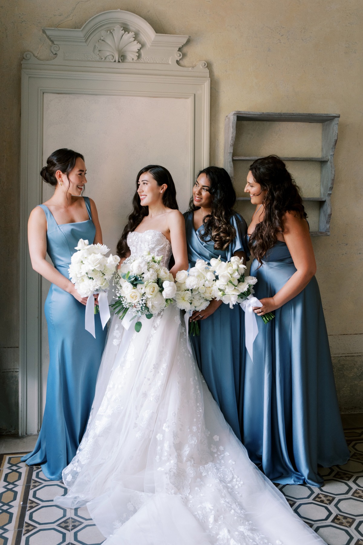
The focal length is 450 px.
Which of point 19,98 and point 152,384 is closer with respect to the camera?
point 152,384

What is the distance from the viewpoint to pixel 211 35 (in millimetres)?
3598

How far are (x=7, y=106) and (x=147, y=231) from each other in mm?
1521

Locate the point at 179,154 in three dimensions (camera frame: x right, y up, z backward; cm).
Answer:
(-2, 94, -359)

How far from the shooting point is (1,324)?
357 centimetres

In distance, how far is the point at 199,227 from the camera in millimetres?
3166

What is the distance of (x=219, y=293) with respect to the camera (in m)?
2.76

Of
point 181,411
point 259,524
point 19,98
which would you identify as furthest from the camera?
point 19,98

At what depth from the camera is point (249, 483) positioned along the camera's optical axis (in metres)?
2.57

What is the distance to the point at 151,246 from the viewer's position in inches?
119

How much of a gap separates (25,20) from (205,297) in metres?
2.52

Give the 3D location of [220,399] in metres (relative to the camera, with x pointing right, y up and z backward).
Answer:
(0.26, -0.86, -3.05)

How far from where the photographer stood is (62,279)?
288 centimetres

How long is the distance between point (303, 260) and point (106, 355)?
1409 mm

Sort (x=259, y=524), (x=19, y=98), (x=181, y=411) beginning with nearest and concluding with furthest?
(x=259, y=524) < (x=181, y=411) < (x=19, y=98)

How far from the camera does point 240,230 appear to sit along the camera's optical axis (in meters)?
3.12

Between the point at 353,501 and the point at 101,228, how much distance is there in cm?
255

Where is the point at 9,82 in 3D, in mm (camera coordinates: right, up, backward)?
(-1306, 1442, -3416)

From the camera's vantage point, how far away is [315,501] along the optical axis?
8.75 ft

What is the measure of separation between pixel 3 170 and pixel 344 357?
3.27m

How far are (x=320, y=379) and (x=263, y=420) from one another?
1.58 ft

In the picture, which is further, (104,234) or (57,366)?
(104,234)

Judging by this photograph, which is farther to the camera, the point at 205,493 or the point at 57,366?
the point at 57,366
